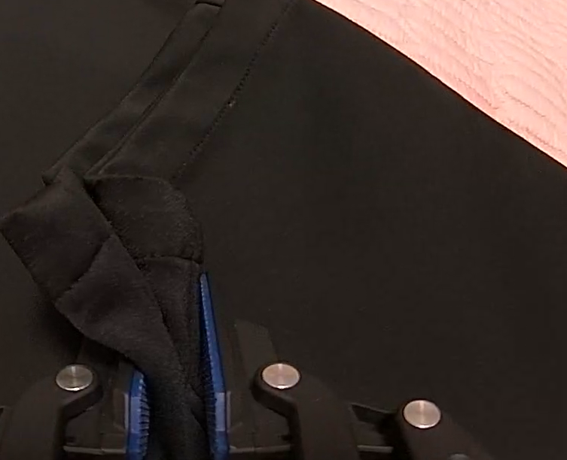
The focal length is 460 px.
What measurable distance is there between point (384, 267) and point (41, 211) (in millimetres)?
100

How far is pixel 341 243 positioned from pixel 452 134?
0.071m

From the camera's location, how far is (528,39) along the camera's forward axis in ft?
0.896

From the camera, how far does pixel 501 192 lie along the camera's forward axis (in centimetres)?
17.0

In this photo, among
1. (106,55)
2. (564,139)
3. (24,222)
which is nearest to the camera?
(24,222)

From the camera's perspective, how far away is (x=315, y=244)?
5.50 inches

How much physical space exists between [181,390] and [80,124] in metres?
0.092

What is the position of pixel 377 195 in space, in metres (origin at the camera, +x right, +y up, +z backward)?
(0.032, 0.011, -0.153)

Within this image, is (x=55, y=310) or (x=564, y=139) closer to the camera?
(x=55, y=310)

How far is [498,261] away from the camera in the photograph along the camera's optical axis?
15.8 cm

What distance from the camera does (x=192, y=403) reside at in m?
0.096

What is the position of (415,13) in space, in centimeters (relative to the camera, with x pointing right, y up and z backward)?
(8.1, 11.9, -23.9)

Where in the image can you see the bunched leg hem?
[123, 251]

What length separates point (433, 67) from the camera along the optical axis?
0.720 feet

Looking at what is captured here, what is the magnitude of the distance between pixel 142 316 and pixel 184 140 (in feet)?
0.214

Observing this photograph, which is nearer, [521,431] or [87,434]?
[87,434]

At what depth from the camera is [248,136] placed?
14.7 centimetres

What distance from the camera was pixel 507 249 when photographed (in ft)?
0.528
